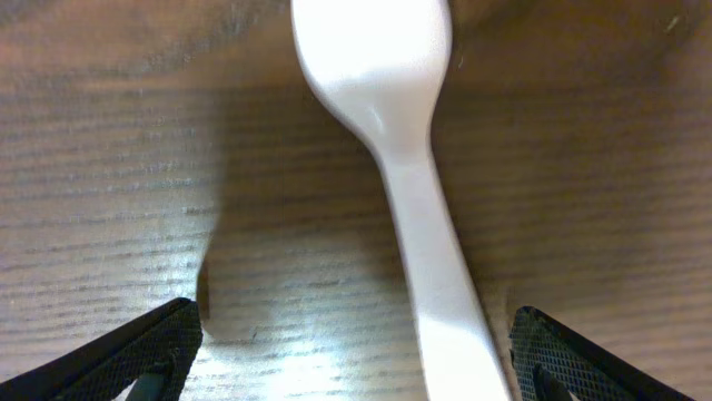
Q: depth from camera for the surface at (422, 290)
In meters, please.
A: roughly 0.101 m
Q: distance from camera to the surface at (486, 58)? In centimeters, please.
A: roughly 8.9 cm
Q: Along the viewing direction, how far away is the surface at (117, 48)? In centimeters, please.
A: roughly 8.8 cm
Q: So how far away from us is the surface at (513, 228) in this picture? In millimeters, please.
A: roughly 98 mm
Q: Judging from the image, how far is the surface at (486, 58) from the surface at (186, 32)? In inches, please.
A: roughly 2.9 in
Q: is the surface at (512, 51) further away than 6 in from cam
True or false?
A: false
